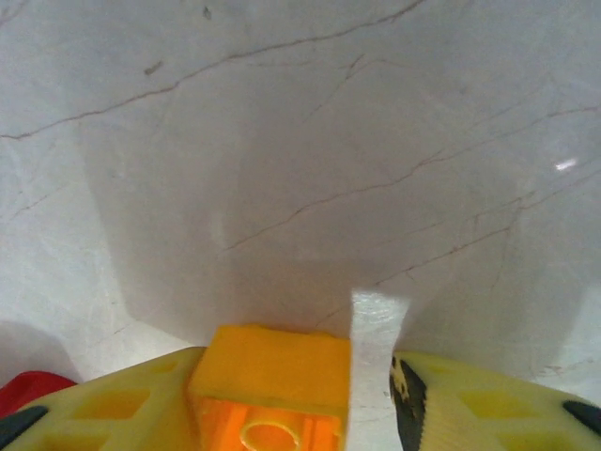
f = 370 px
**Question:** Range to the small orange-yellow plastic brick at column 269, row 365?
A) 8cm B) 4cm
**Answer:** A) 8cm

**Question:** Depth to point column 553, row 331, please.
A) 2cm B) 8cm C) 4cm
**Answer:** B) 8cm

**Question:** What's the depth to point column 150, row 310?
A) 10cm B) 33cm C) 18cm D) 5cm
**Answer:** A) 10cm

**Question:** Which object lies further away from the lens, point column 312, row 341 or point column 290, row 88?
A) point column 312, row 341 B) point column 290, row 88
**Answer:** A) point column 312, row 341

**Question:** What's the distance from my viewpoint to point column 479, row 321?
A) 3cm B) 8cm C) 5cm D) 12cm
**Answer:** B) 8cm

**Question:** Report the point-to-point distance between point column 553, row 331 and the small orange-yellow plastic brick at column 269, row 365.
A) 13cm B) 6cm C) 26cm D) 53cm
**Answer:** B) 6cm

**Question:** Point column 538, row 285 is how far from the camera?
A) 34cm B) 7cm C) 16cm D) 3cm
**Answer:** B) 7cm

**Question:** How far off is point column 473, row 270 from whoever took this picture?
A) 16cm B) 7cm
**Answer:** B) 7cm

